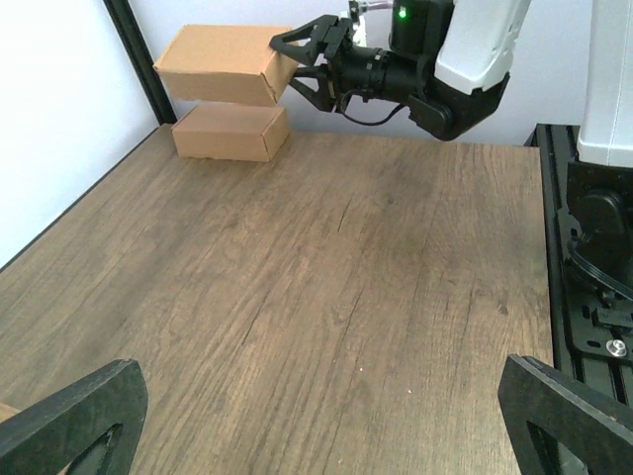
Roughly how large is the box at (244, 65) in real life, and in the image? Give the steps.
Real size ≈ 19.9 cm
Endpoints: (155, 62), (296, 67)
Size in the image = √((296 − 155)² + (67 − 62)²) = 141 px
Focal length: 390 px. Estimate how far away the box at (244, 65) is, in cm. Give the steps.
Depth = focal length × real size / size in the image = 390 × 19.9 / 141 = 55.0 cm
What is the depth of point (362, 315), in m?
0.419
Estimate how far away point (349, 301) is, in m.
0.434
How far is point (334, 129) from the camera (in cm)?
74.6
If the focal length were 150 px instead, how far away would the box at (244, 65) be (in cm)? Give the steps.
Depth = focal length × real size / size in the image = 150 × 19.9 / 141 = 21.2 cm
